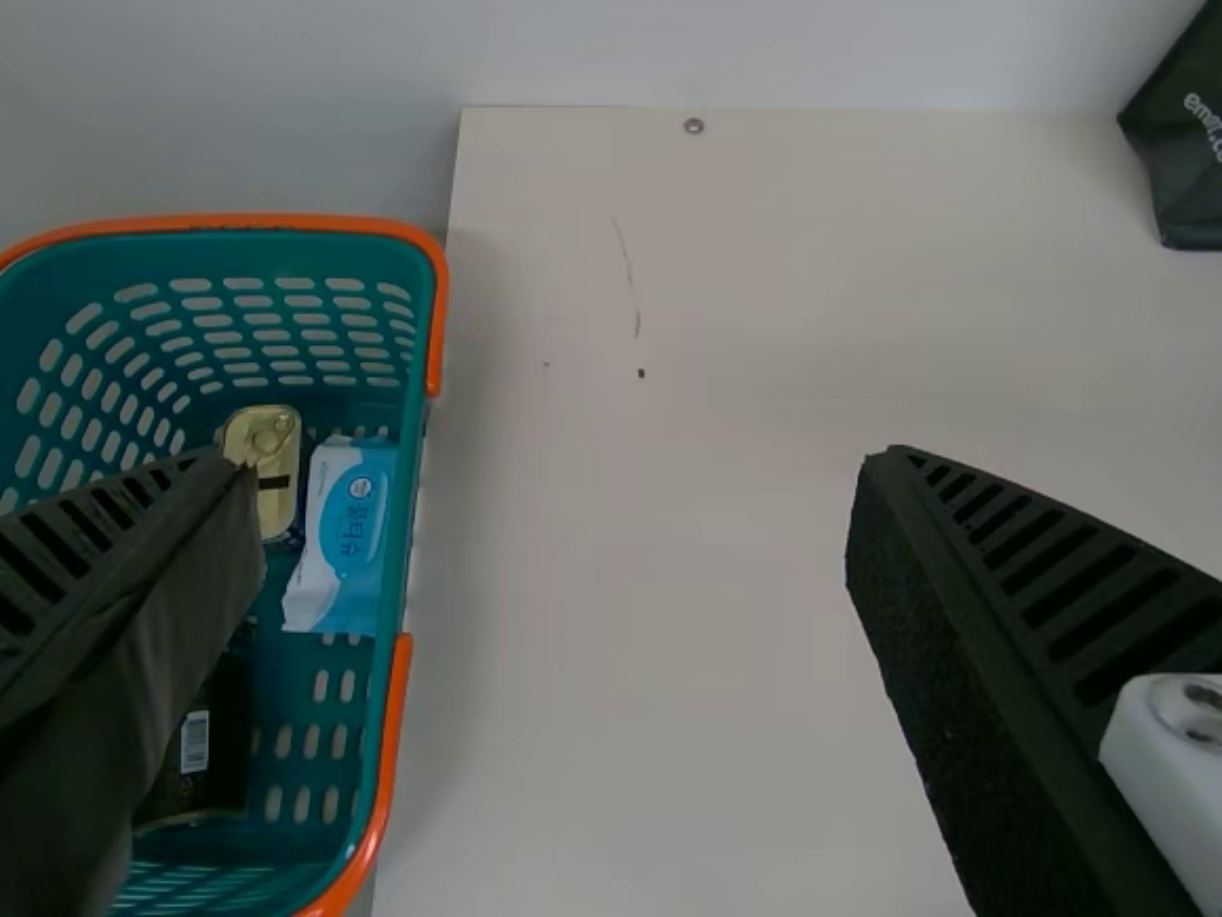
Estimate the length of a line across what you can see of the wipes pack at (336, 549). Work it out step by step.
True size ~ 13.1 cm
Endpoints: (327, 631), (349, 440)
Size in the image = sqrt((349 - 327)**2 + (631 - 440)**2) = 192 px
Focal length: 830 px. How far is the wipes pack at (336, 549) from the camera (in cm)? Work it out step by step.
Depth = focal length * true size / size in the image = 830 * 13.1 / 192 = 56.6 cm
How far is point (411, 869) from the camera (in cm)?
38.5
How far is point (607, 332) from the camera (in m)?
0.52
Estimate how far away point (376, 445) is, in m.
0.59
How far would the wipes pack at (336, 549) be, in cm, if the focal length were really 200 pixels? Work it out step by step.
Depth = focal length * true size / size in the image = 200 * 13.1 / 192 = 13.6 cm
